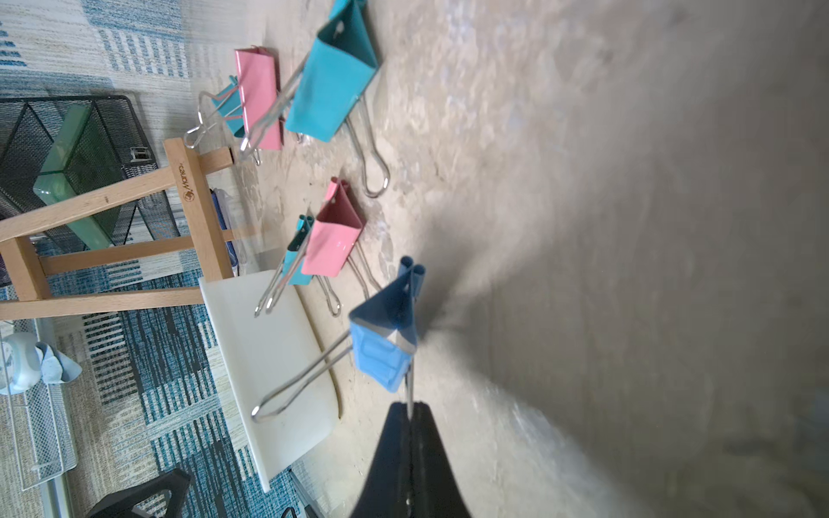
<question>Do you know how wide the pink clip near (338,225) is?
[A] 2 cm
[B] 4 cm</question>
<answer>A</answer>
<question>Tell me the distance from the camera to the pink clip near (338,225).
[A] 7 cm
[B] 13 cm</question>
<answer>B</answer>
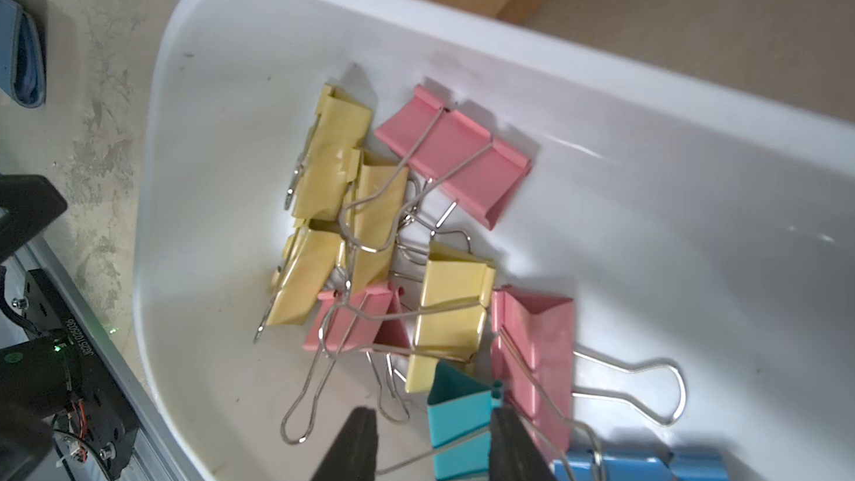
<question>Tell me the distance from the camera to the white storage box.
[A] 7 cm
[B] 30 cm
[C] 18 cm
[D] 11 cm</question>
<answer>D</answer>
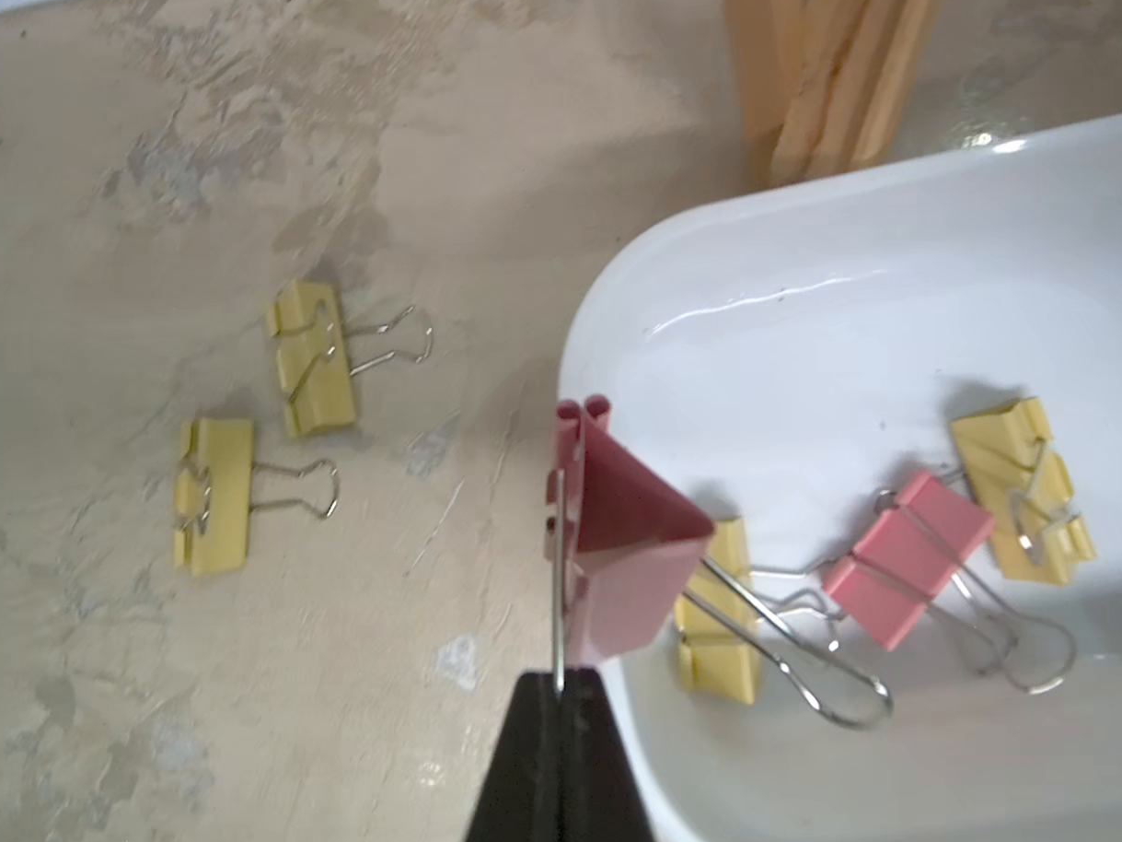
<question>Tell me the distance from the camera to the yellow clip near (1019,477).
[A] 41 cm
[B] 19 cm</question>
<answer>B</answer>
